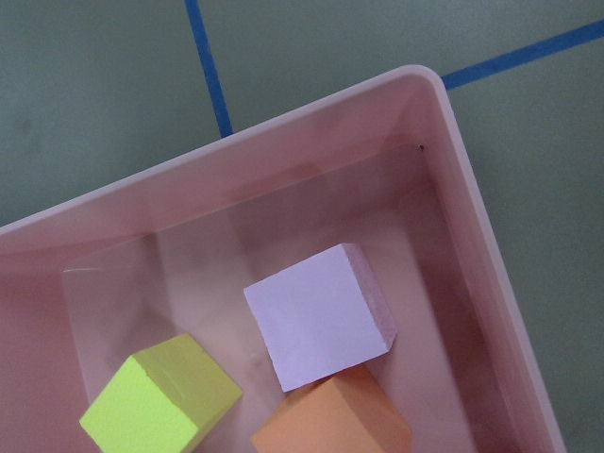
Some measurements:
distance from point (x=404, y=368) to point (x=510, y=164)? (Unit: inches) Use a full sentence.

The distance of point (x=404, y=368) from point (x=510, y=164) is about 5.7 in.

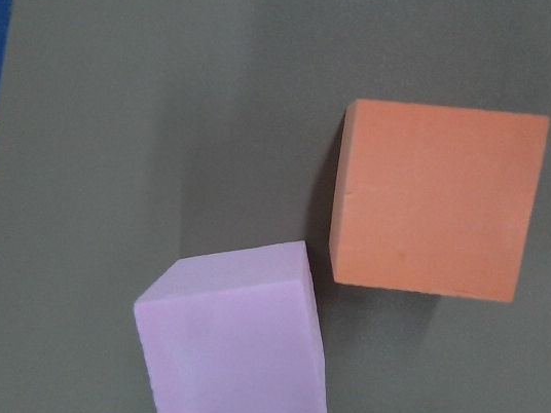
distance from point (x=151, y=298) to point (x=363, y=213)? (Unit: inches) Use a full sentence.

The distance of point (x=151, y=298) from point (x=363, y=213) is about 3.2 in.

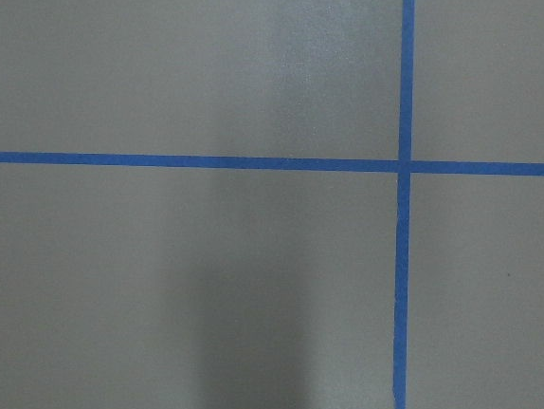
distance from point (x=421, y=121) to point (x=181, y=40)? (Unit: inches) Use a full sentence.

The distance of point (x=421, y=121) from point (x=181, y=40) is about 8.7 in.

